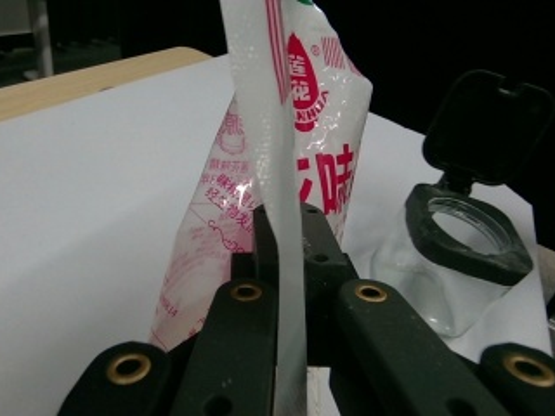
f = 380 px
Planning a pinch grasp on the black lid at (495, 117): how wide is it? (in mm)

71 millimeters.

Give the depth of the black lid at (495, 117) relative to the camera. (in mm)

264 millimeters.

